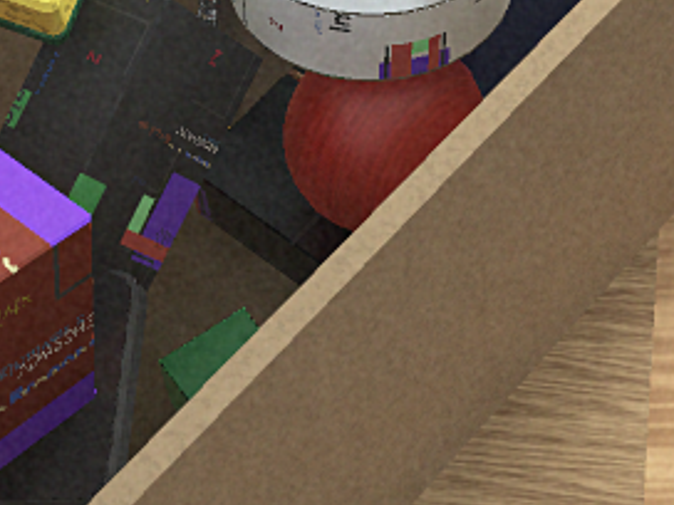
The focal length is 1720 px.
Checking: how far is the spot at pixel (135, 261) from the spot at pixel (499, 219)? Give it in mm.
115
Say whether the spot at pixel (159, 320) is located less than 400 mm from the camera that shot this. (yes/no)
no
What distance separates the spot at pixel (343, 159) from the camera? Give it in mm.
503
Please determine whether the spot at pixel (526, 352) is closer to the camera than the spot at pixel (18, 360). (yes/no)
no
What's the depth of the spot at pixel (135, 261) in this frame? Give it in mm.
496
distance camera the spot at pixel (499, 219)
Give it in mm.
439
